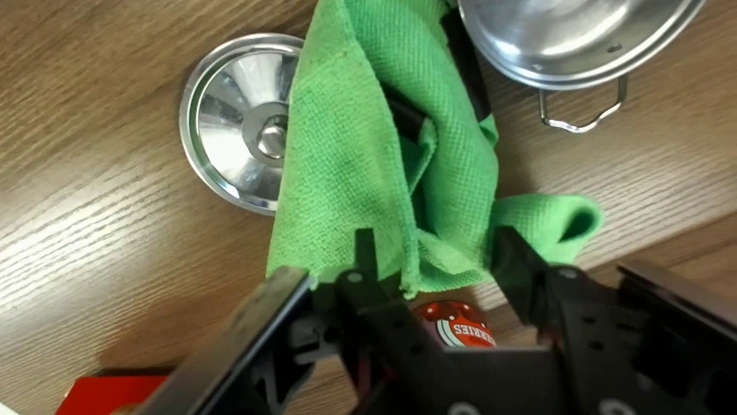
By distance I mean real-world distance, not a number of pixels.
distance from point <365, 83> to point <268, 143> is roughly 90 millimetres
distance from point <528, 225> to point <327, 129> is roughly 86 millimetres
distance from point <364, 32> to point <217, 156> is roughly 111 millimetres
From the viewpoint of this photo, point <364, 32> is 156 millimetres away.
Relative to the camera, point <217, 156> sits at a depth of 225 millimetres.
Relative to the camera, point <658, 56> sits at a depth of 201 millimetres.
The nearer to the camera, of point <365, 83> and point <268, 143>, is point <365, 83>.
